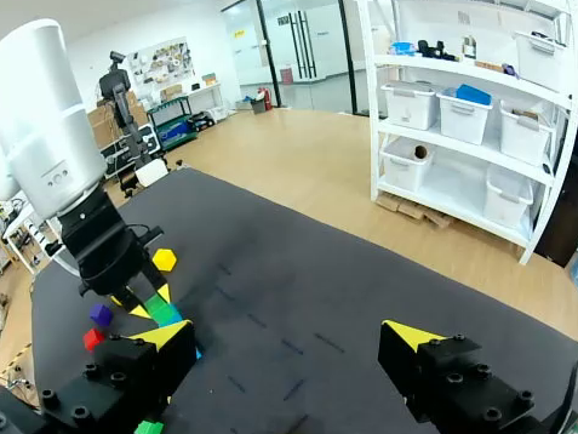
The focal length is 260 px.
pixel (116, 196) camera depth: 2.753m
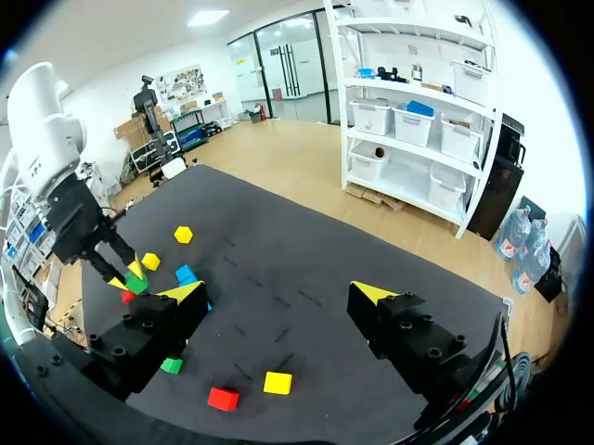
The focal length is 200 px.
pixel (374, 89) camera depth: 1.358m
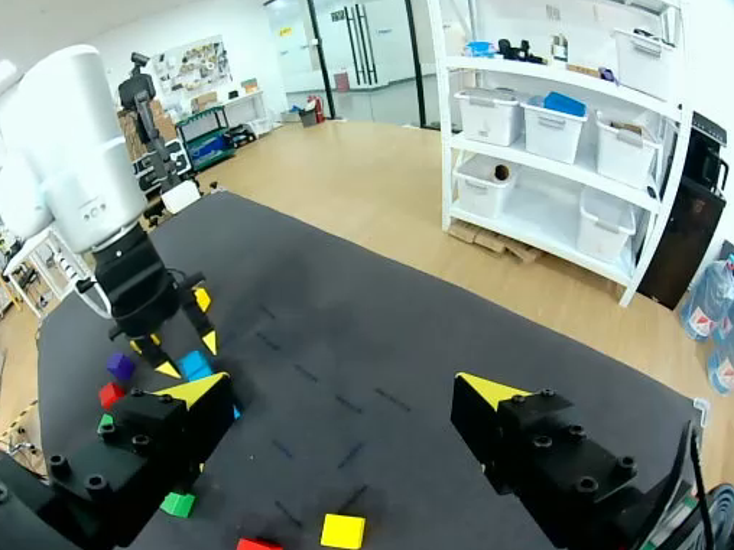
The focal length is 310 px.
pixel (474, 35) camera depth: 1.261m
